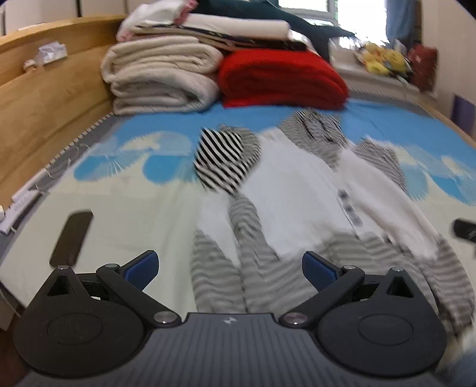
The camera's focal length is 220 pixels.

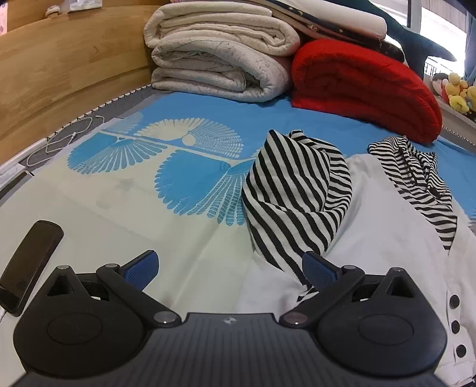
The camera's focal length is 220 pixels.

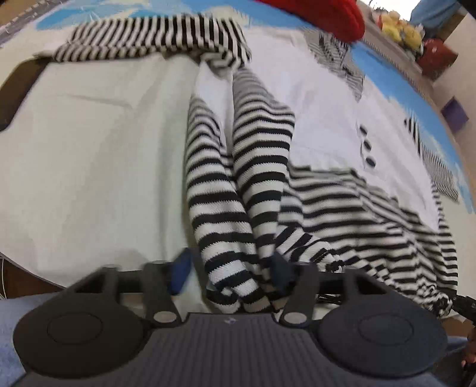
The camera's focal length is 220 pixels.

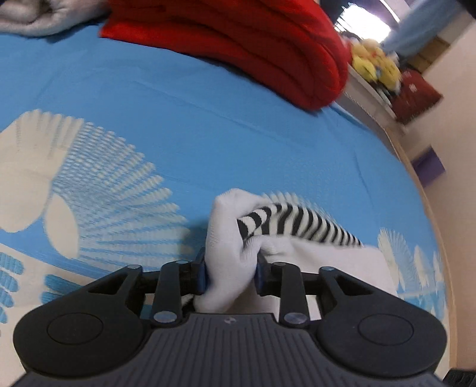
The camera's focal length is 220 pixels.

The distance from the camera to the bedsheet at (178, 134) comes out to 26.0 cm.
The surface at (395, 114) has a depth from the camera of 102.8 cm.
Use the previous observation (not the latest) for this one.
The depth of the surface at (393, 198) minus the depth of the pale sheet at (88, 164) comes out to 11.3 cm.
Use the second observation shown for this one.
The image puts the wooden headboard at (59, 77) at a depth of 48.2 cm.
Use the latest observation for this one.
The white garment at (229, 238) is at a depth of 13.1 cm.
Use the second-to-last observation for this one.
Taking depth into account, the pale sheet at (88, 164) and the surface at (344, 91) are 49.2 cm apart.
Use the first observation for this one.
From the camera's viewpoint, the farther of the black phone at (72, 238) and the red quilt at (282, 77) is the red quilt.
